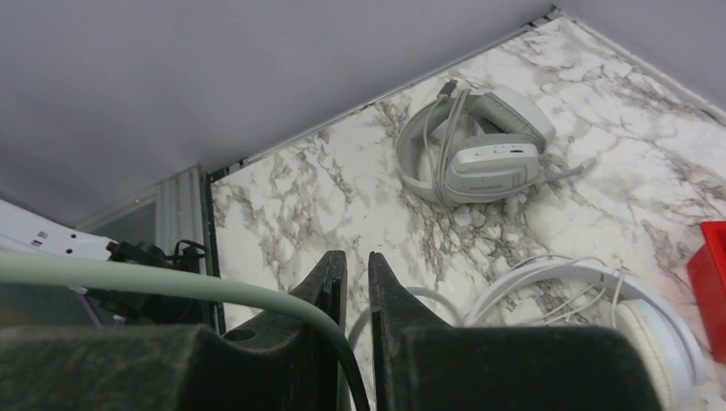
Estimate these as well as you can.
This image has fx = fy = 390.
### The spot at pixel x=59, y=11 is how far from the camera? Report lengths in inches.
Estimated at 20.3 inches.

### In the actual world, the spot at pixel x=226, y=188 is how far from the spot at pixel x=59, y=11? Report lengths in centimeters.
About 32.8 centimeters, straight-line.

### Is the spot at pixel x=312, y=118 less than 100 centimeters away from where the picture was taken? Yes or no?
Yes.

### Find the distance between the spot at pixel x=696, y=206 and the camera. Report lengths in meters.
Roughly 0.437 meters from the viewpoint.

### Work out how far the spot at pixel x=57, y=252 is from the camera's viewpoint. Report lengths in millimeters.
431 millimeters.

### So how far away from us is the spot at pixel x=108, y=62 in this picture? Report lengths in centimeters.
It's about 57.6 centimeters away.

